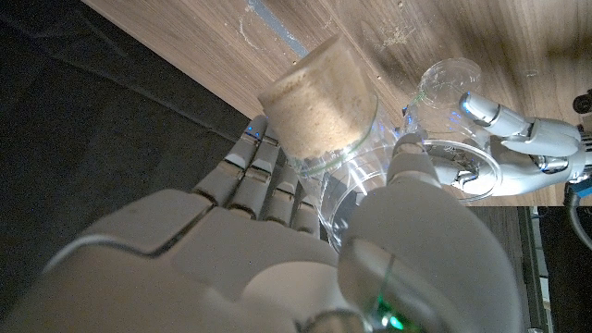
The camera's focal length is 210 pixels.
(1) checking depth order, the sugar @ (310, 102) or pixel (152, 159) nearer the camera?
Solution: the sugar @ (310, 102)
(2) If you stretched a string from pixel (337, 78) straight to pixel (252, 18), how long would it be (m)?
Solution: 0.301 m
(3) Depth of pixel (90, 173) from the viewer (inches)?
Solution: 14.1 in
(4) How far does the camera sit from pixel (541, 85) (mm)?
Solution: 284 mm
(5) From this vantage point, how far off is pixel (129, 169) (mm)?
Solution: 392 mm
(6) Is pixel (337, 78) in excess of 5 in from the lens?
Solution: nope
